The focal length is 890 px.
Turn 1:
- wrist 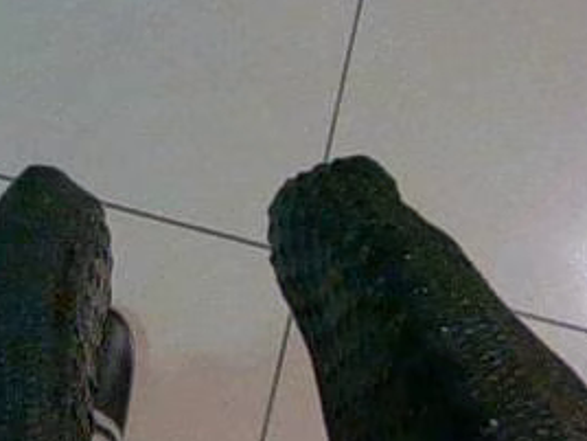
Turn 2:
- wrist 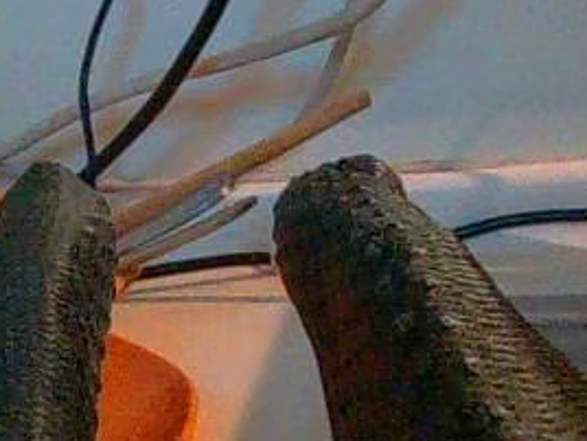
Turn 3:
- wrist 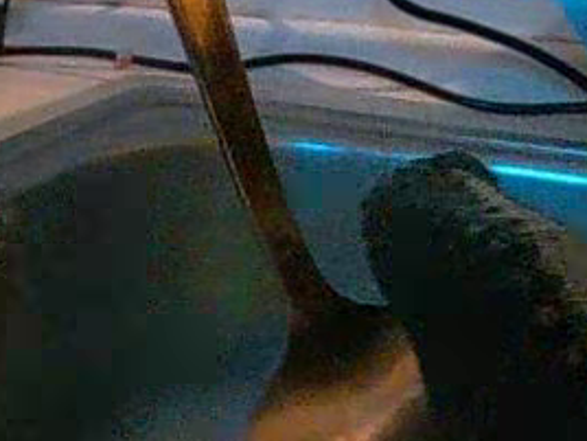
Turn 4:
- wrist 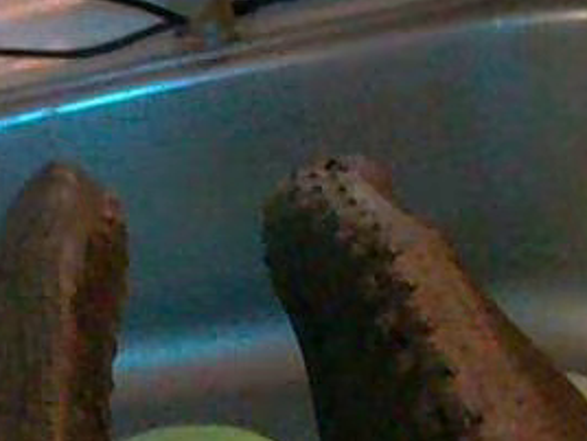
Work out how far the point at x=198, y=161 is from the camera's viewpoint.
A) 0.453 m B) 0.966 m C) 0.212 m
A
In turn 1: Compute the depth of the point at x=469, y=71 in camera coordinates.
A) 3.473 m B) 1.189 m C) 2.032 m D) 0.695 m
D
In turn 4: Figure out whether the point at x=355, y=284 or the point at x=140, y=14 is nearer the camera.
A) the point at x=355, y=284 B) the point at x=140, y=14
A
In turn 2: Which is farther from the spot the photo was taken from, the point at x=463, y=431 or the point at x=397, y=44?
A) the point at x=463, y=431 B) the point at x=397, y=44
B
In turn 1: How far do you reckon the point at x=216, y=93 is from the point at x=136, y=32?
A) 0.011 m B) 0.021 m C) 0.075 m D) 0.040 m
C
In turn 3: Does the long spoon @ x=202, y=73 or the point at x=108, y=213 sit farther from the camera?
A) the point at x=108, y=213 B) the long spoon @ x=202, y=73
A
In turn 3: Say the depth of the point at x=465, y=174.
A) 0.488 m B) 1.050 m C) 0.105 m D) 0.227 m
C
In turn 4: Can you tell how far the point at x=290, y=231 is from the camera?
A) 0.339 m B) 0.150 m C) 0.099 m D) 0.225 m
C
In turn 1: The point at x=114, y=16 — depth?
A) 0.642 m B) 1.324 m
A
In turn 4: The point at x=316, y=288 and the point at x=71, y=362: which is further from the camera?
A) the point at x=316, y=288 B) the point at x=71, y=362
A
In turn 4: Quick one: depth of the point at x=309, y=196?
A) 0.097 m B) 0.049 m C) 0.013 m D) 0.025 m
A
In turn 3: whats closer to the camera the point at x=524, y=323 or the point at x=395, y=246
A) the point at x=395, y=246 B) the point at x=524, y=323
B
